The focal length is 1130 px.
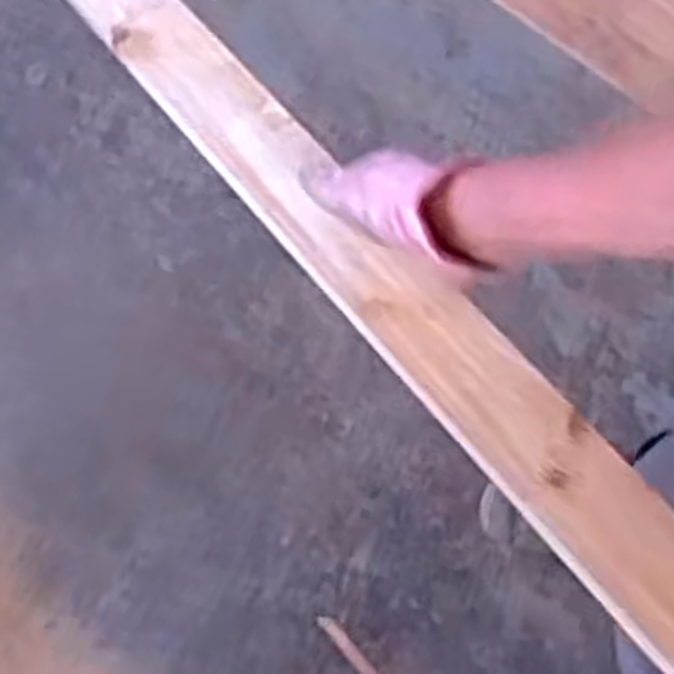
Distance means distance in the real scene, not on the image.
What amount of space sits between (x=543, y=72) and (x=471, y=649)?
0.718 meters

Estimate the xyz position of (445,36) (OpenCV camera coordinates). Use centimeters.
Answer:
(14.7, -40.6, 149.3)

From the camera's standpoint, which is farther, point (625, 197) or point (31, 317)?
point (31, 317)

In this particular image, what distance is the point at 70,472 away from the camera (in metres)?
1.377

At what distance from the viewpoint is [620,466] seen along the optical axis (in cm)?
64.2

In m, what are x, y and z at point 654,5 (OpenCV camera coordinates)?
(0.424, -0.440, 1.449)

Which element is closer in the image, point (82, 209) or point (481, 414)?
point (481, 414)

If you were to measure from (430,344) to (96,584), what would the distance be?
2.643 ft

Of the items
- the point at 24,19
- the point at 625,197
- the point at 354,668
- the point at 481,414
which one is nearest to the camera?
the point at 625,197

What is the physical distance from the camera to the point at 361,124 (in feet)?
4.906

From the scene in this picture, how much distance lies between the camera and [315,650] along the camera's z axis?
1.338 metres

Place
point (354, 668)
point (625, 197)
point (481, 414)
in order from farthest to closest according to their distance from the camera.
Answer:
point (354, 668) > point (481, 414) > point (625, 197)

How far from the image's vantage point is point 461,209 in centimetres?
62.3

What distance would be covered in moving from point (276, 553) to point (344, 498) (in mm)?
99

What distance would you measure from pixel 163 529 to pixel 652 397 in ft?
1.967

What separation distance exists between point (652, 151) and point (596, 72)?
96.9cm

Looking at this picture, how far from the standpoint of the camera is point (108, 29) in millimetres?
822

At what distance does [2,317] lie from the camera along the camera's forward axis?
4.576ft

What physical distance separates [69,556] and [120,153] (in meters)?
0.493

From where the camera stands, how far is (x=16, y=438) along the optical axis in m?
1.381

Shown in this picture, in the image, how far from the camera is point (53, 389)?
1382 millimetres

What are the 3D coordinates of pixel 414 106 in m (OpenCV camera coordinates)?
(0.106, -0.312, 1.510)

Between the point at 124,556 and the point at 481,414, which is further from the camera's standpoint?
the point at 124,556
